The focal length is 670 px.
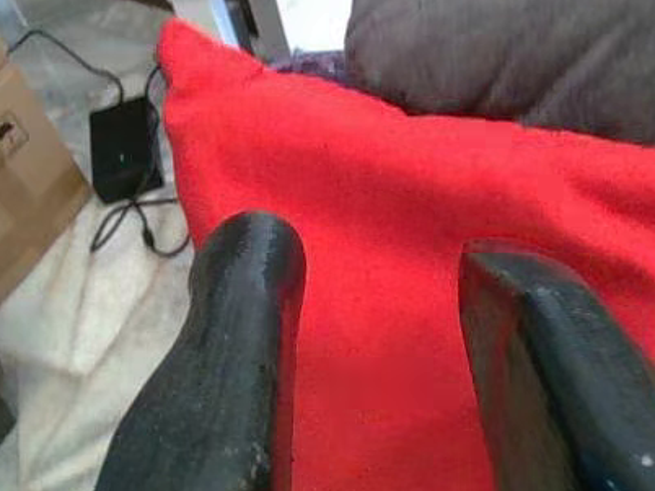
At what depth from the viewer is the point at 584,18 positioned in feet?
0.668

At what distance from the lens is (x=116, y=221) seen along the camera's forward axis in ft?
3.140

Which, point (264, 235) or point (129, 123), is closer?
point (264, 235)

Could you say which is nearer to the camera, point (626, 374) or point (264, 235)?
point (626, 374)

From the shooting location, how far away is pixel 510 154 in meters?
0.191

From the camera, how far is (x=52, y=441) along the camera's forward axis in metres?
0.759

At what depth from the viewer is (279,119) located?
0.749 ft

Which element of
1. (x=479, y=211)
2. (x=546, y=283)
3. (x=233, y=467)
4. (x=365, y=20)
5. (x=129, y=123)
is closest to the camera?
(x=233, y=467)

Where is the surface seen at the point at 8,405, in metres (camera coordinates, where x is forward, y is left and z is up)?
(0.793, 0.380, -0.191)

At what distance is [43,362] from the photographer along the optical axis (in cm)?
82.4

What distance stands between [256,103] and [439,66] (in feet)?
0.214

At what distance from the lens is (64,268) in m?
0.916

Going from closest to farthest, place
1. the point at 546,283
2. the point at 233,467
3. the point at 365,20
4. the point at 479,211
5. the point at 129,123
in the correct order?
the point at 233,467 < the point at 546,283 < the point at 479,211 < the point at 365,20 < the point at 129,123

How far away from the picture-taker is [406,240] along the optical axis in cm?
21.2

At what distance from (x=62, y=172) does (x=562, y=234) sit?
877 mm

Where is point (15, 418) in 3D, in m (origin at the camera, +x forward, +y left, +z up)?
(0.783, 0.367, -0.203)

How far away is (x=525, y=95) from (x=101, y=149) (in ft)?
2.928

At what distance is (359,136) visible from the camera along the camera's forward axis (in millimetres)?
213

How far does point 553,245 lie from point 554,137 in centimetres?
3.2

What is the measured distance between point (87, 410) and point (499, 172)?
70.5 cm

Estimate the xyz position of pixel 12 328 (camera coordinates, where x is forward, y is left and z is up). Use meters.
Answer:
(0.864, 0.411, -0.108)

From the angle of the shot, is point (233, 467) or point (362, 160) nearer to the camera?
point (233, 467)
